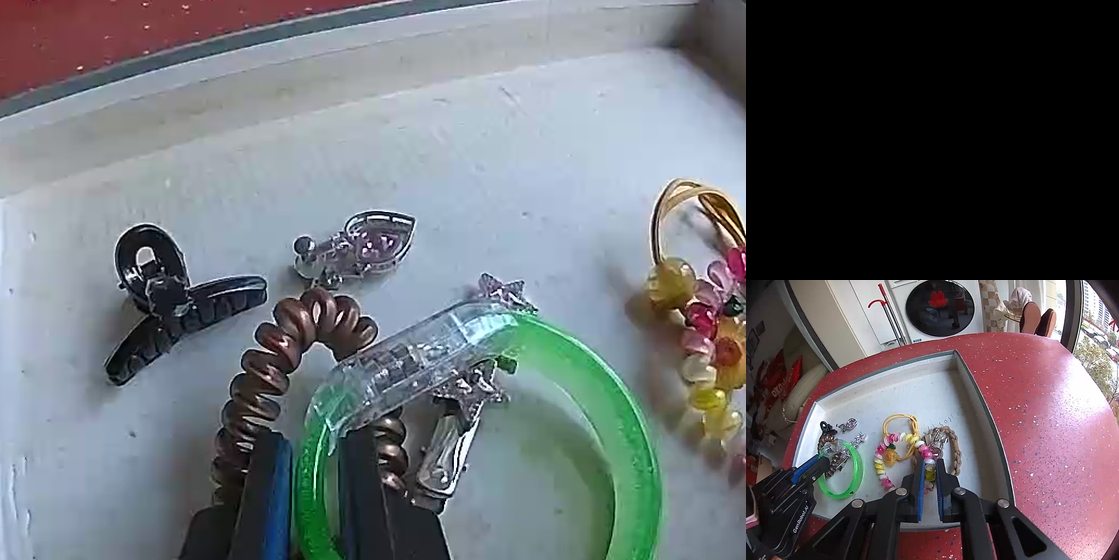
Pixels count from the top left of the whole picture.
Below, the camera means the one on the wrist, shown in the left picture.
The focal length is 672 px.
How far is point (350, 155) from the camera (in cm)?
20.3
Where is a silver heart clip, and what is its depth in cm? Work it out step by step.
Location: (365, 238)
Edge pixels: (294, 269), (414, 229)
Apparent size = sqrt((414 - 294)**2 + (269 - 229)**2) = 126 px
True size ~ 3.3 cm
Distance = focal length * true size / apparent size = 672 * 3.3 / 126 = 17.6 cm
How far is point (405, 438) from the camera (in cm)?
14.3
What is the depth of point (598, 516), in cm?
13.0
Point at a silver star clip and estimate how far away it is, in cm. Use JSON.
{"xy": [458, 438], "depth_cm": 13.9}
